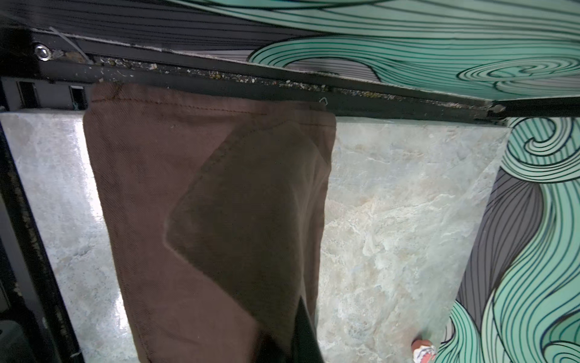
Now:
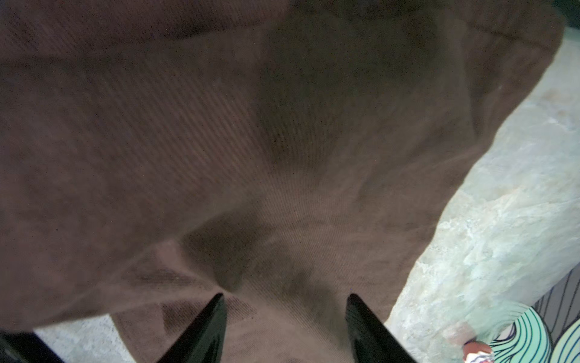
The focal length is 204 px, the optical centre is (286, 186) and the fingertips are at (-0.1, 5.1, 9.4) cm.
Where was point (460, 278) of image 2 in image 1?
[368, 268]
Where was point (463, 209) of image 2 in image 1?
[341, 212]
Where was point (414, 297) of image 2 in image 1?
[336, 286]
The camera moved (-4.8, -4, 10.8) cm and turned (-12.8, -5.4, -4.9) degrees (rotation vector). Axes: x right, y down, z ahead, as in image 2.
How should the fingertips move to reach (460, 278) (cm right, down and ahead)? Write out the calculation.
In image 1: (368, 268)
Lens distortion: small
Without the rotation = (368, 268) rotated by (12.8, 5.4, 4.9) degrees = (380, 228)
Disparity in x = 380 - 460 = -80 px
Pixels from centre = 380 - 286 = 94 px
Depth = (focal length * move right - pixels from centre * move ahead) / disparity = (204 * (-4.8) - 94 * 10.8) / (-80) = (-979.2 - 1015.2) / (-80) = -1994.4 / (-80) = 24.9 cm
Right of the camera: about 21.4 cm
Down from the camera: about 10.6 cm
Offset = (right, down, depth) - fingertips = (21.4, 10.6, 24.9) - (-0.1, 5.1, 9.4) = (21.5, 5.5, 15.5) cm
Between the fingers? no
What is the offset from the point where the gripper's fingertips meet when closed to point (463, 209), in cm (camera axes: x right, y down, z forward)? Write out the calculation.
In image 1: (341, 212)
Lens distortion: small
Without the rotation = (341, 212) rotated by (12.8, 5.4, 4.9) degrees = (361, 172)
Disparity in x = 361 - 463 = -102 px
Pixels from centre = 361 - 286 = 75 px
Depth = (focal length * move right - pixels from centre * move ahead) / disparity = (204 * (-4.8) - 75 * 10.8) / (-102) = (-979.2 - 810) / (-102) = -1789.2 / (-102) = 17.5 cm
Right of the camera: about 15.4 cm
Down from the camera: about 1.8 cm
Offset = (right, down, depth) - fingertips = (15.4, 1.8, 17.5) - (-0.1, 5.1, 9.4) = (15.5, -3.3, 8.1) cm
Between the fingers? no
